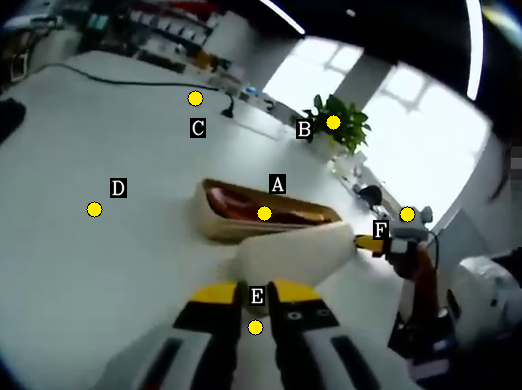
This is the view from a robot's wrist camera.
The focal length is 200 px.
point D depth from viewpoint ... 9.5 cm
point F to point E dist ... 34.7 cm
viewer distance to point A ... 18.7 cm
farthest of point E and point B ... point B
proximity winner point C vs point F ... point F
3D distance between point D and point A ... 14.8 cm
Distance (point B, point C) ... 72.0 cm
